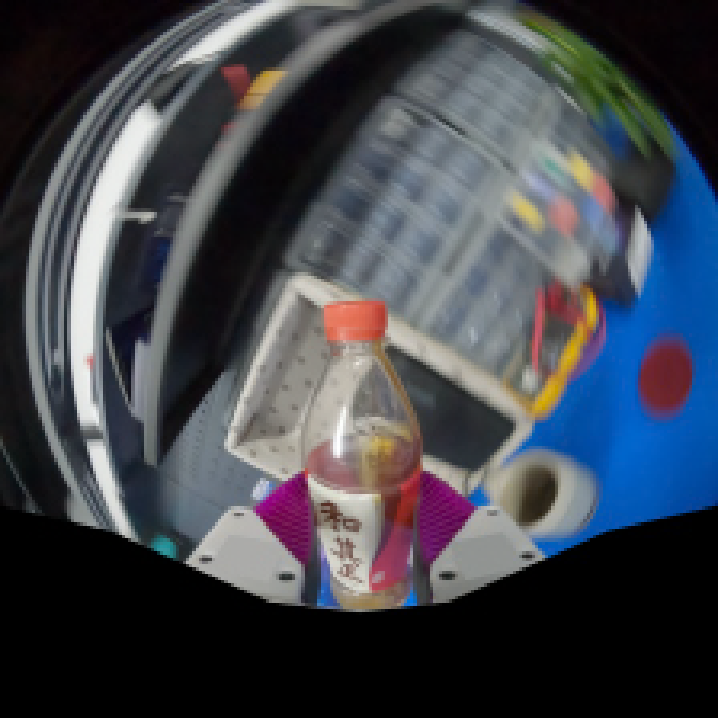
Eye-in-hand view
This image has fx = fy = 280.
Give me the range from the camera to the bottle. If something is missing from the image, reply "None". It's 95 mm away.
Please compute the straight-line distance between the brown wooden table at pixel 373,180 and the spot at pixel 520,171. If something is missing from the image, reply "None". None
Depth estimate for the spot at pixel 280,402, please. It's about 336 mm away.
